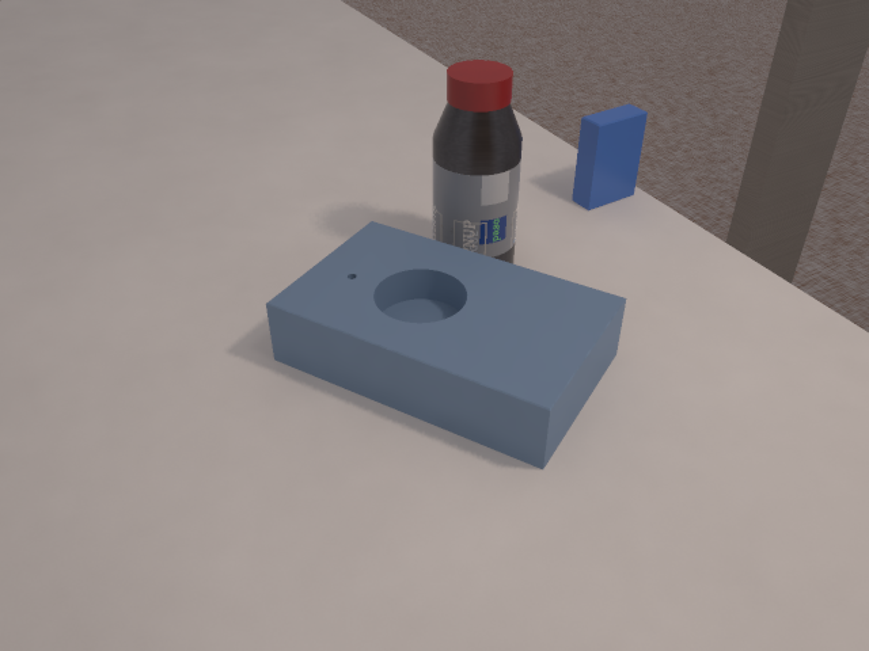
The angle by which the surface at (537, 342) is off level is 0°.
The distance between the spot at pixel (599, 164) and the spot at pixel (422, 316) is 6 in.
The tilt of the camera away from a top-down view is 53°.
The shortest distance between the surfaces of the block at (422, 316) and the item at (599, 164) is 5 in.
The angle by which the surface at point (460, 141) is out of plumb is 23°.
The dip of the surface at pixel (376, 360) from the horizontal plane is 90°.
